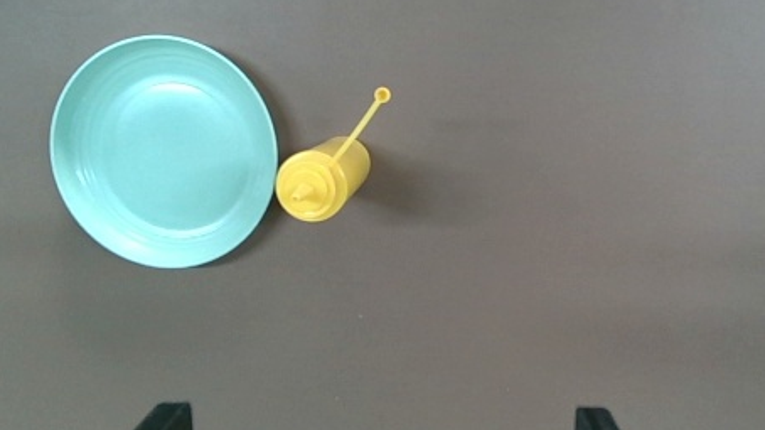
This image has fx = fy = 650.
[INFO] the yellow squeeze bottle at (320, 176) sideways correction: 5.9 cm left
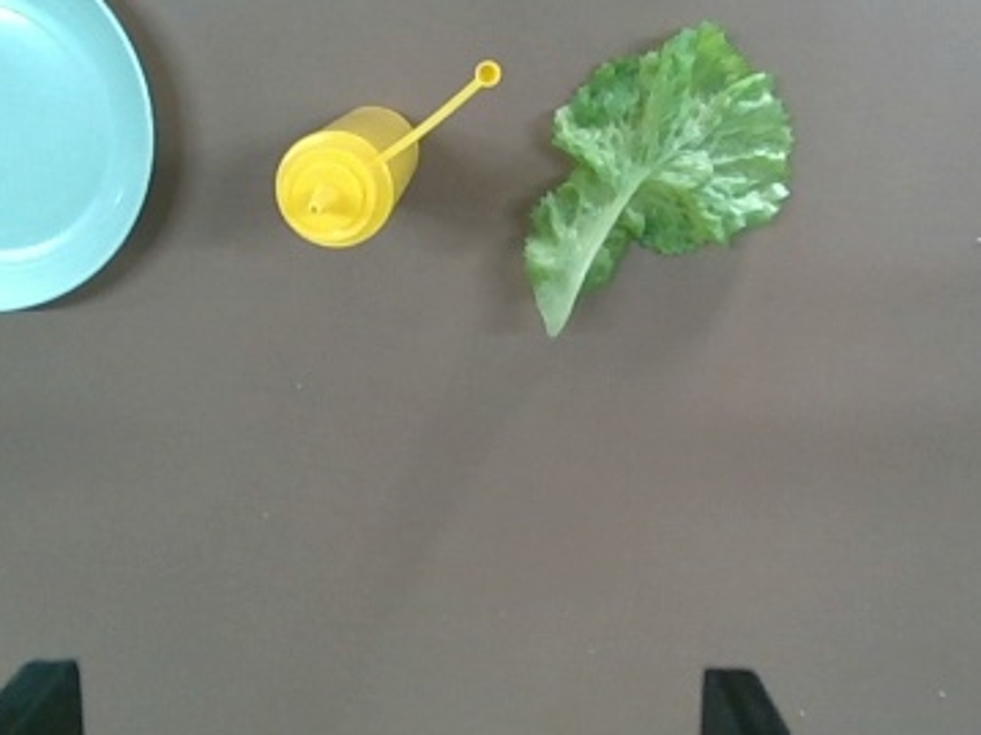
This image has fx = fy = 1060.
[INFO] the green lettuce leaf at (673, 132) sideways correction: 11.8 cm right
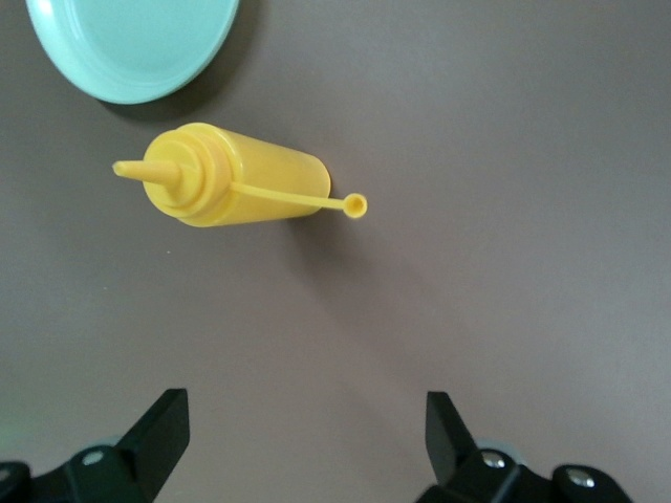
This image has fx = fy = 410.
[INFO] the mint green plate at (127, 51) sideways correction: 16.3 cm left
